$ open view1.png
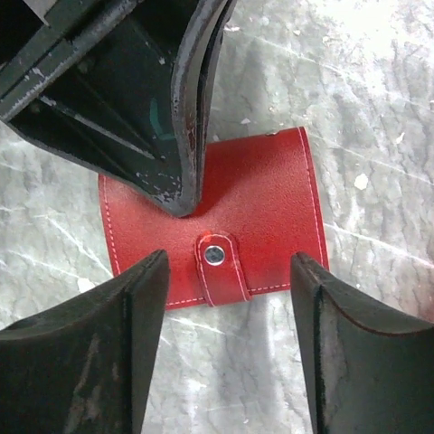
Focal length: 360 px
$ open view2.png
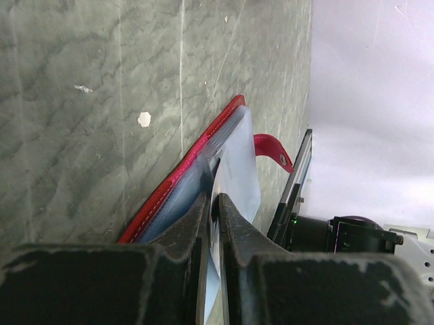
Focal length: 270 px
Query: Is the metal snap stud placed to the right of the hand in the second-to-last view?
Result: Nope
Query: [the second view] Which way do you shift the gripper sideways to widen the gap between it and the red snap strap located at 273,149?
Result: Left
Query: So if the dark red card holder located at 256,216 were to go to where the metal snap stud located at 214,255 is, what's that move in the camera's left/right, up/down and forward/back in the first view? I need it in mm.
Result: Left: 20 millimetres / down: 18 millimetres / back: 4 millimetres
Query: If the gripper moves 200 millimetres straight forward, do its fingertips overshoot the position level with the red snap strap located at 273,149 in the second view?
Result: Yep
